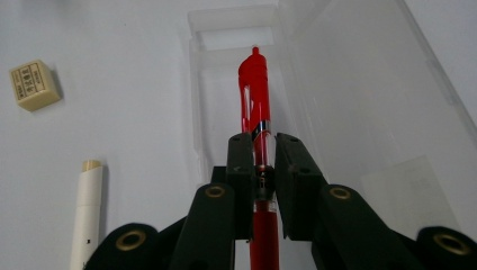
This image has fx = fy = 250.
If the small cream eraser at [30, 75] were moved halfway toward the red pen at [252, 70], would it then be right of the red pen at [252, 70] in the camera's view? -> no
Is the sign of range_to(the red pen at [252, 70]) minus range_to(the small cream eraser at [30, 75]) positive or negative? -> negative
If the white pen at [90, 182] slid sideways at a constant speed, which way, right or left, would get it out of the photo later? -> right
